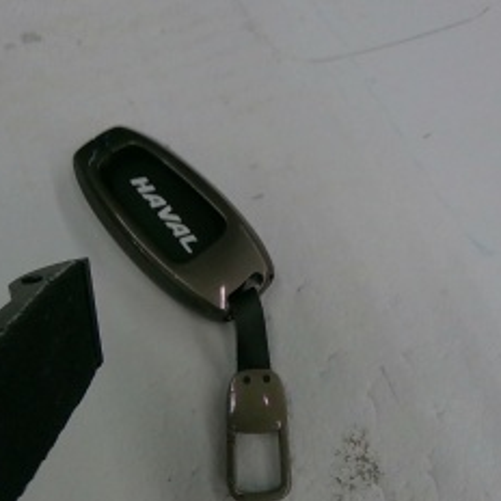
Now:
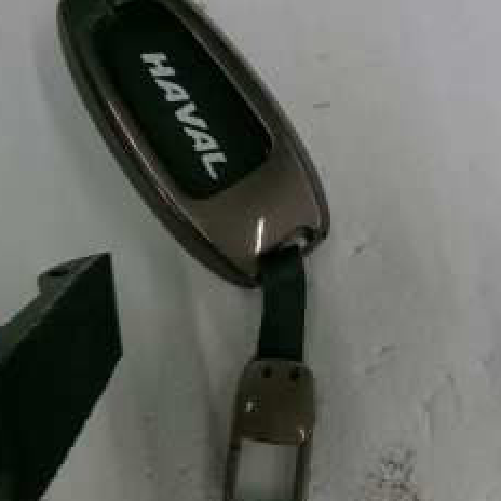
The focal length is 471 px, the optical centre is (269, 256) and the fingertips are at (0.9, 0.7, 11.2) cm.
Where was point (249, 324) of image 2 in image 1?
[228, 350]
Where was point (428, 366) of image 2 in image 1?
[365, 364]
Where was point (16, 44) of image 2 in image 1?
[42, 185]
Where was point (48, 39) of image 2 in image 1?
[64, 179]
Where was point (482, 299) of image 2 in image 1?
[394, 310]
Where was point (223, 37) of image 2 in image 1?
[184, 161]
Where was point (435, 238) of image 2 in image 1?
[352, 273]
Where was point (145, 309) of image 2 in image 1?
[151, 352]
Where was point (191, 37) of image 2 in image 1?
[163, 165]
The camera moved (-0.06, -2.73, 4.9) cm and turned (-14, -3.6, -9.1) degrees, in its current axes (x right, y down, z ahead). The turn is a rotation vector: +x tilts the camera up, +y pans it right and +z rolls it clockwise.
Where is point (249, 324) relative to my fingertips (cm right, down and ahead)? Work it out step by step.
Same point in image 1: (228, 350)
Lens distortion: small
Corrected for the turn = (228, 350) rotated by (14, 3.6, 9.1) degrees = (253, 229)
Parallax in y = 229 − 324 = -95 px
Pixels from centre = 229 − 256 = -27 px
Depth = (focal length × move down − pixels from centre × move ahead) / parallax = (471 × (-2.73) − (-27) × 4.9) / (-95) = (-1285.83 − (-132.3)) / (-95) = -1153.53 / (-95) = 12.1 cm
Right of the camera = (x − centre x) × depth / focal length = (249 − 269) × 12.1 / 471 = -0.5 cm
Down from the camera = (y − centre y) × depth / focal length = (324 − 256) × 12.1 / 471 = 1.7 cm
From the fingertips = (right, down, depth) − fingertips = (-0.5, 1.7, 12.1) − (0.9, 0.7, 11.2) = (-1.4, 1.0, 0.9) cm
Between the fingers? maybe
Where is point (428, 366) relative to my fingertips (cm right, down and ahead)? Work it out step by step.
Same point in image 1: (365, 364)
Lens distortion: small
Corrected for the turn = (365, 364) rotated by (14, 3.6, 9.1) degrees = (384, 264)
Parallax in y = 264 − 366 = -102 px
Pixels from centre = 264 − 256 = 8 px
Depth = (focal length × move down − pixels from centre × move ahead) / parallax = (471 × (-2.73) − 8 × 4.9) / (-102) = (-1285.83 − 39.2) / (-102) = -1325.03 / (-102) = 13.0 cm
Right of the camera = (x − centre x) × depth / focal length = (428 − 269) × 13.0 / 471 = 4.4 cm
Down from the camera = (y − centre y) × depth / focal length = (366 − 256) × 13.0 / 471 = 3.0 cm
From the fingertips = (right, down, depth) − fingertips = (4.4, 3.0, 13.0) − (0.9, 0.7, 11.2) = (3.5, 2.3, 1.8) cm
Between the fingers? no
